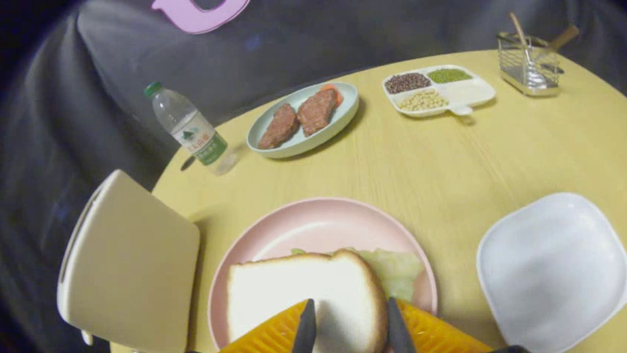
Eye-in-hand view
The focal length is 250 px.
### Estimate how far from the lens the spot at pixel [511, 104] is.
27.6 centimetres

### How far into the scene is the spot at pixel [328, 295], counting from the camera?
14.2 centimetres

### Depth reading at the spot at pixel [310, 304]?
12.9 centimetres

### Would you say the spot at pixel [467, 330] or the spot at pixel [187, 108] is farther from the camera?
the spot at pixel [187, 108]

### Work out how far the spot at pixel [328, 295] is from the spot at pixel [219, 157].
36.5 centimetres

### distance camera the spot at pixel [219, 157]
43.2 centimetres

